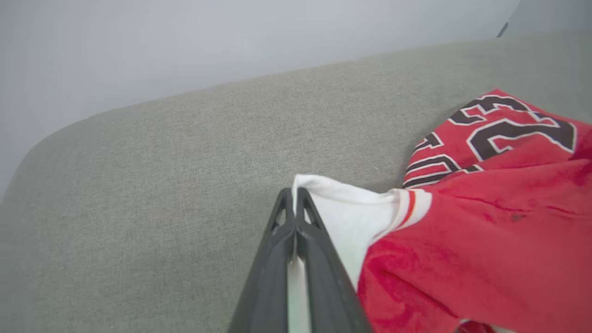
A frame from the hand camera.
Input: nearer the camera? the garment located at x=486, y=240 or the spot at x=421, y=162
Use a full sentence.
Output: Of the garment located at x=486, y=240 and the spot at x=421, y=162, nearest the camera position is the garment located at x=486, y=240.
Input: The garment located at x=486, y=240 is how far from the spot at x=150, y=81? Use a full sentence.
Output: From the spot at x=150, y=81 to the garment located at x=486, y=240 it is 536 millimetres.
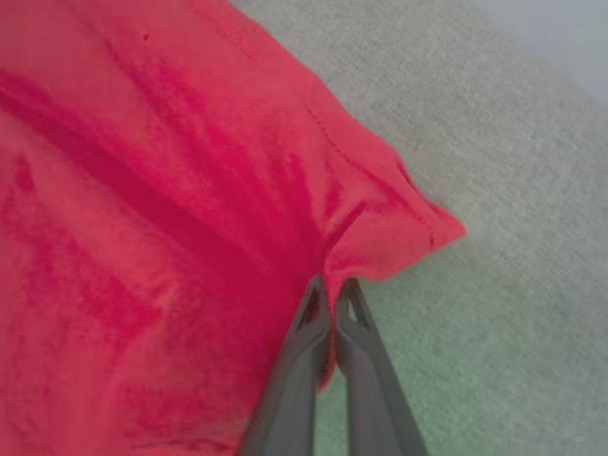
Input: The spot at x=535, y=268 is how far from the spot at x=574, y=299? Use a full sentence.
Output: From the spot at x=574, y=299 to the spot at x=535, y=268 it is 25 millimetres.
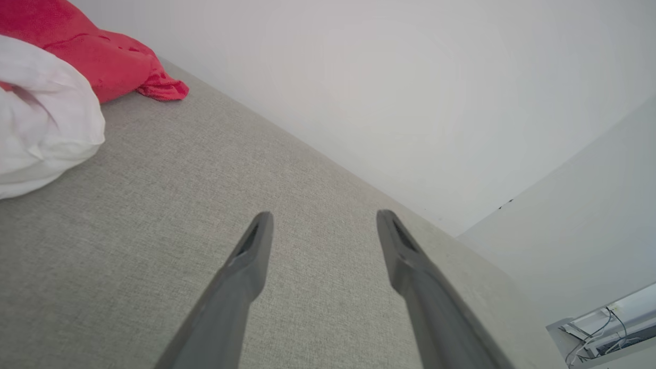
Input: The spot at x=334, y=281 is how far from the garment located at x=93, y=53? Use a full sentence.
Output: From the garment located at x=93, y=53 to the spot at x=334, y=281 it is 305 millimetres.
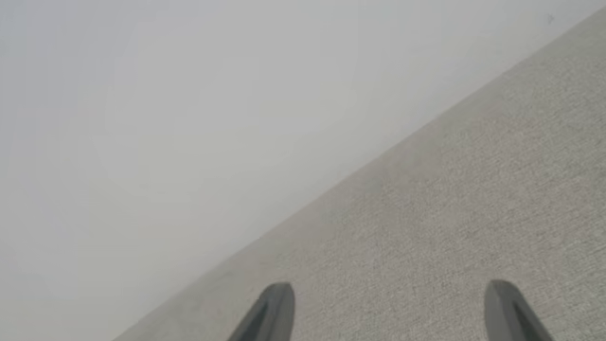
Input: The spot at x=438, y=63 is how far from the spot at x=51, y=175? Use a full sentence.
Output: From the spot at x=51, y=175 to the spot at x=438, y=63 it is 555 millimetres.
